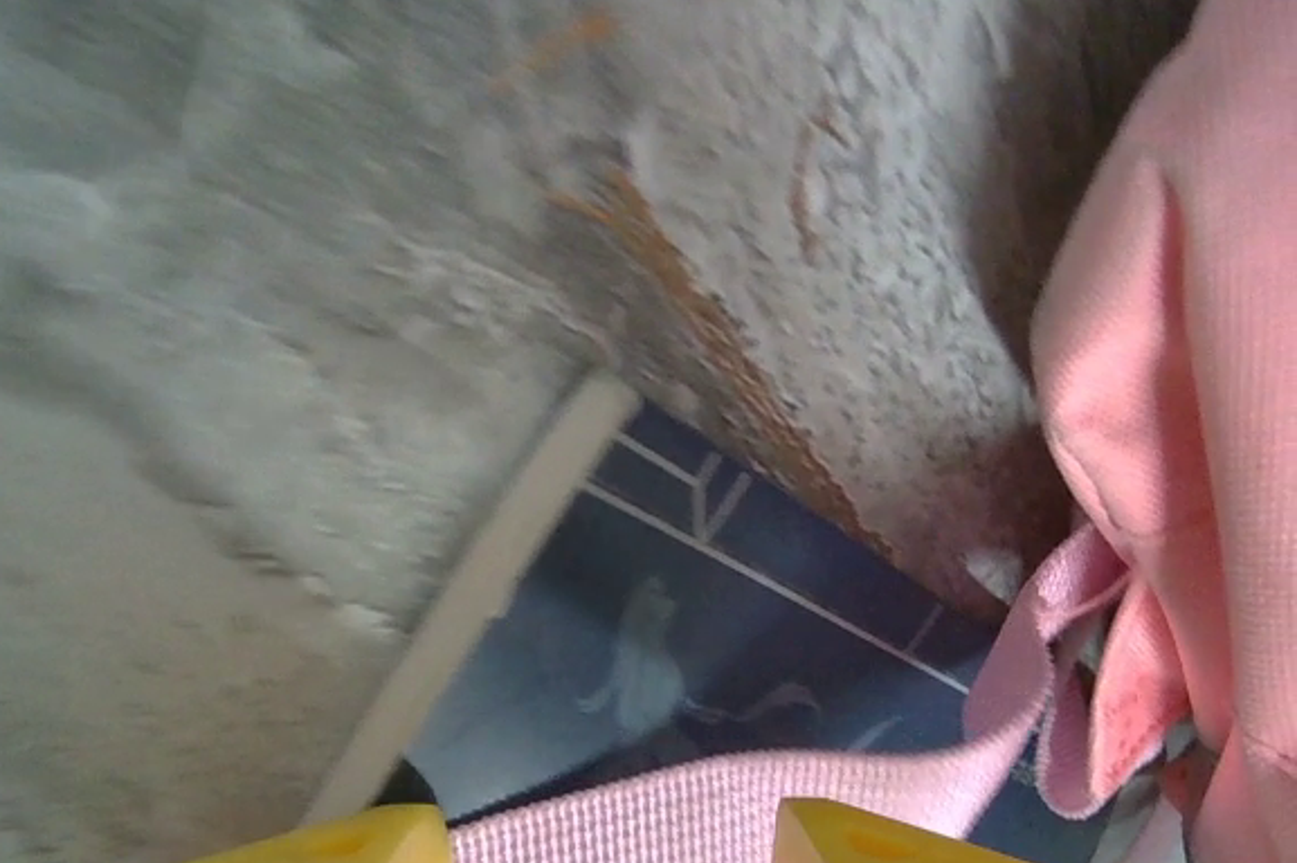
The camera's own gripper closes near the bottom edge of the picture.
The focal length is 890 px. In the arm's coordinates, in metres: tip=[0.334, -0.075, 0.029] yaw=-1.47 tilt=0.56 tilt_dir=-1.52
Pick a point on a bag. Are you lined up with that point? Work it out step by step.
Bag: at (1165, 329)
Going straight down, the gripper lands at: (553, 788)
Gap right in the picture ≈ 0.058 m
Gap up in the picture ≈ 0.050 m
Picture right, in the arm's axes = (cos(yaw), sin(yaw)) = (cos(-1.47), sin(-1.47)) = (0.101, -0.995)
Picture up, in the arm's axes = (-sin(yaw), cos(yaw)) = (0.995, 0.101)
Move = gap right × picture right + gap up × picture up = 0.058 × (0.101, -0.995) + 0.050 × (0.995, 0.101) = (0.056, -0.053) m
New position = tip + move = (0.334, -0.075) + (0.056, -0.053) = (0.390, -0.128) m
Length of the move = √(0.056² + (-0.053)²) = 0.077 m
Lined up (within 0.02 m)? 0.077 ≥ 0.02, so no
